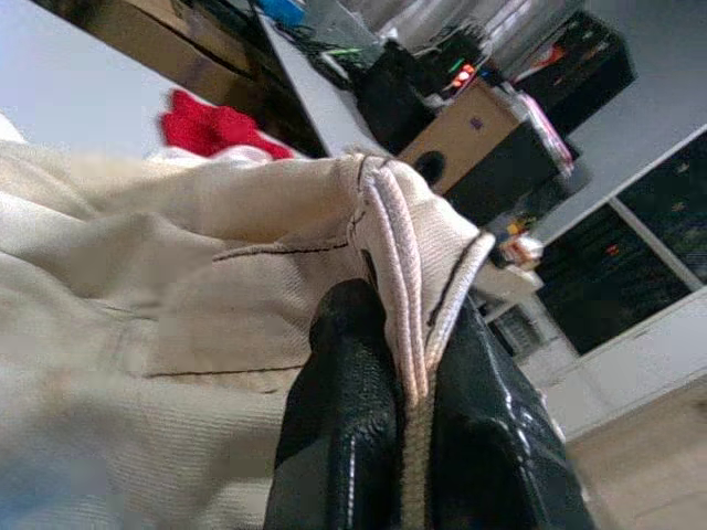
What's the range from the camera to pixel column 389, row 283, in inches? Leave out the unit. 2.7
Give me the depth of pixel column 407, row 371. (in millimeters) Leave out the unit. 63
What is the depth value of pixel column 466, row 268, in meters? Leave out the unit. 0.071
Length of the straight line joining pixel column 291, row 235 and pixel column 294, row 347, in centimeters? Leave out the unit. 2.8
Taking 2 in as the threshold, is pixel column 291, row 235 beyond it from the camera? Yep.
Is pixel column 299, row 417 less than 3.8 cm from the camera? Nope.
